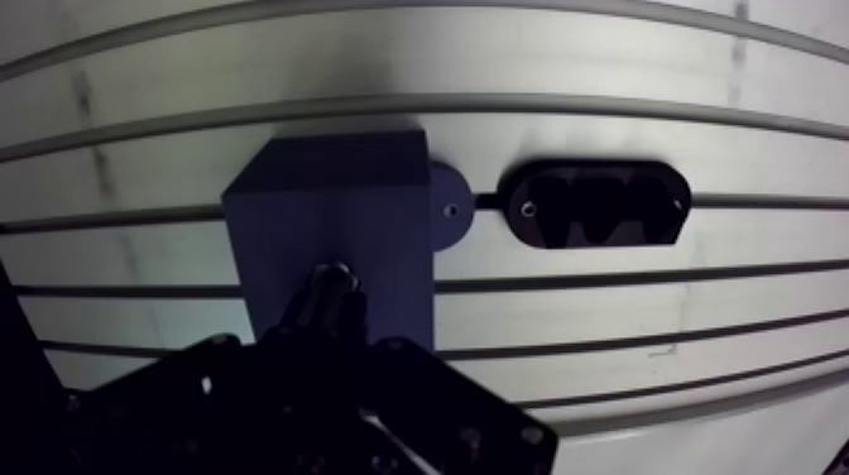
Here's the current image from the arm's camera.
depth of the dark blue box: 0.163 meters
